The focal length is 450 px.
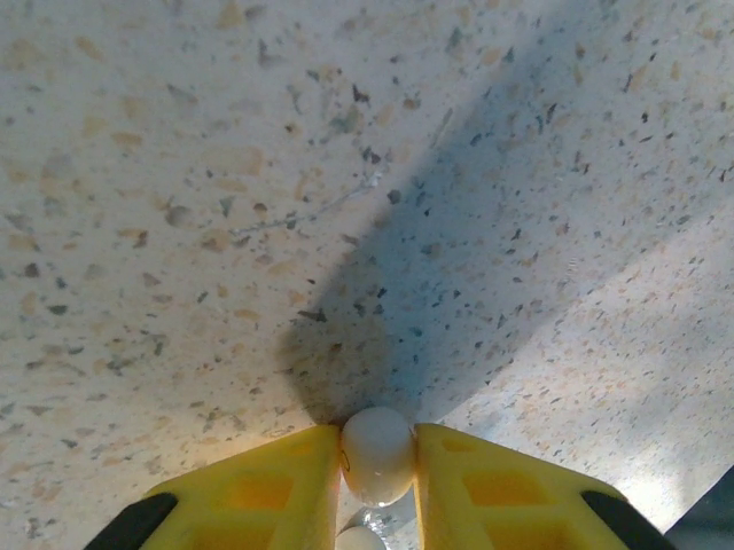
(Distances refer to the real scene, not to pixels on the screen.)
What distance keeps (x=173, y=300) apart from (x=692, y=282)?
0.138 m

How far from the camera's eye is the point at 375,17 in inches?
2.05

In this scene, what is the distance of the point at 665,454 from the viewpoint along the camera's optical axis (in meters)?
0.223

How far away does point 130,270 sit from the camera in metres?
0.055

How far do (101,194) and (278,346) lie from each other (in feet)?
0.112

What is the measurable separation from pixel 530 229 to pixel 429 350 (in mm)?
30

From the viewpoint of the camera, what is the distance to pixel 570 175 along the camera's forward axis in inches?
3.20

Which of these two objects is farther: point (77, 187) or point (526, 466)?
point (526, 466)

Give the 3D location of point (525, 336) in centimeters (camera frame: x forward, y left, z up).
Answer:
(10.4, -3.6, -1.3)

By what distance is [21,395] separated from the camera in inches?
2.26

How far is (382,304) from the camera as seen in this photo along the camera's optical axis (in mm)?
78

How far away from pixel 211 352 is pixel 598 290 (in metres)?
0.089

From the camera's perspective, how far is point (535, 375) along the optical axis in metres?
0.116

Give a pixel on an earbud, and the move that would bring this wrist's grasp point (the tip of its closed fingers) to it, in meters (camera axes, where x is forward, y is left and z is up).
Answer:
[376,449], offset (-0.011, 0.000, 0.003)

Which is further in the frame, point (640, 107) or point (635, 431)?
point (635, 431)

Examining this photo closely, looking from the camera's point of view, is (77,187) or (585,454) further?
(585,454)

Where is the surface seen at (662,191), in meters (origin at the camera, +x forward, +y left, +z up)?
(0.097, -0.064, 0.019)

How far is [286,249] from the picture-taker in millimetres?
63
